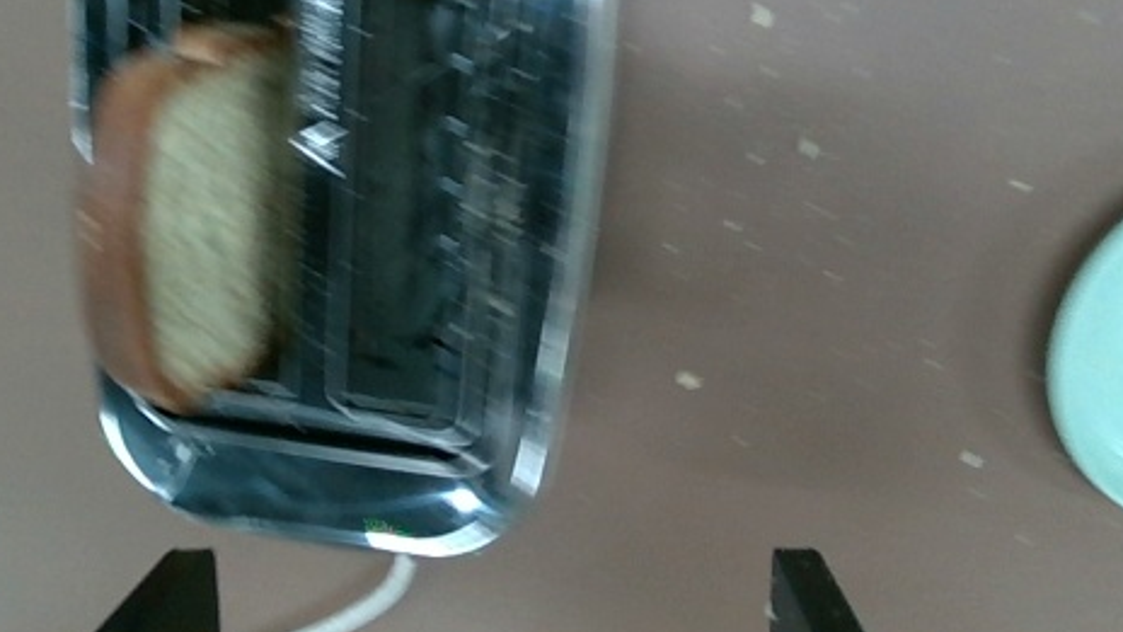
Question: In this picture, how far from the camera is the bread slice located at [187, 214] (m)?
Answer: 0.259 metres

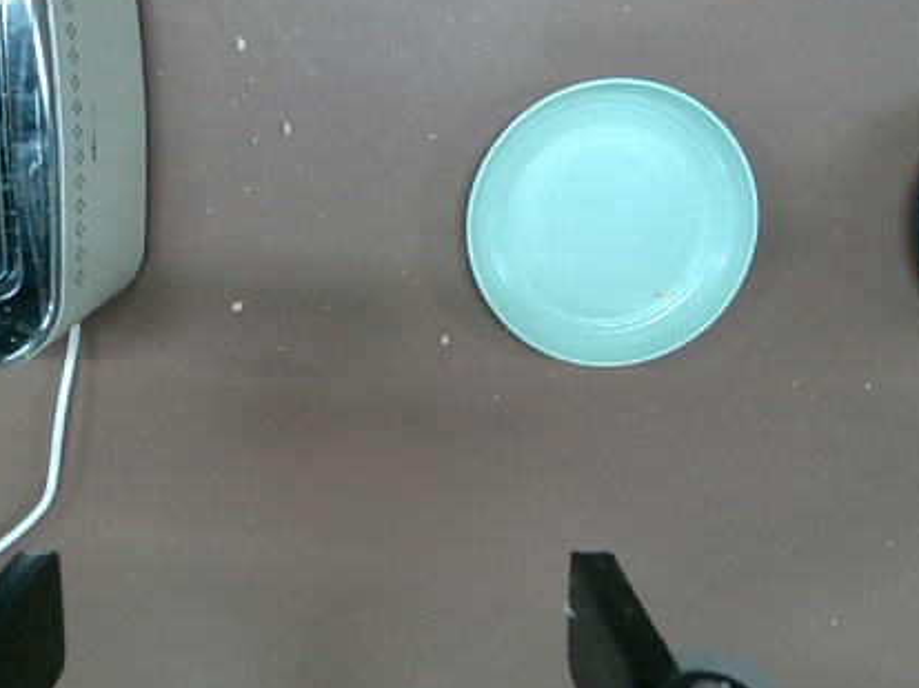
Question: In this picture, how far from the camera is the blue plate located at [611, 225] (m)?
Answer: 0.594 metres

